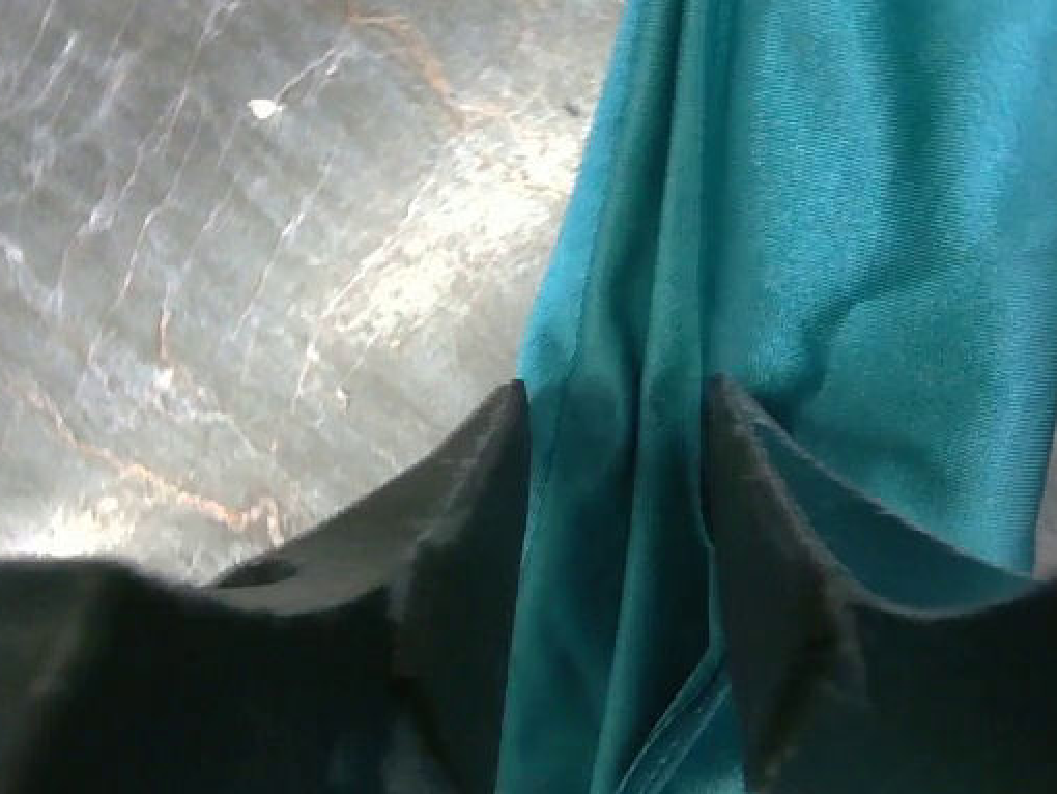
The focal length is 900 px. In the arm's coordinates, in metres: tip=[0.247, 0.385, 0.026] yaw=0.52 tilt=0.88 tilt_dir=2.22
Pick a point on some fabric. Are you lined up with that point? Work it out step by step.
Fabric: pixel (823, 237)
Where the gripper would land, going straight down: (620, 400)
Gap right in the picture ≈ 0.033 m
Gap up in the picture ≈ 0.028 m
Picture right, in the arm's axes = (cos(yaw), sin(yaw)) = (cos(0.52), sin(0.52)) = (0.868, 0.497)
Picture up, in the arm's axes = (-sin(yaw), cos(yaw)) = (-0.497, 0.868)
Move = gap right · picture right + gap up · picture up = 0.033 · (0.868, 0.497) + 0.028 · (-0.497, 0.868) = (0.015, 0.041) m
New position = tip + move = (0.247, 0.385) + (0.015, 0.041) = (0.262, 0.426) m
Distance to move = √(0.015² + 0.041²) = 0.044 m
Lined up (within 0.02 m)? 0.044 ≥ 0.02, so no
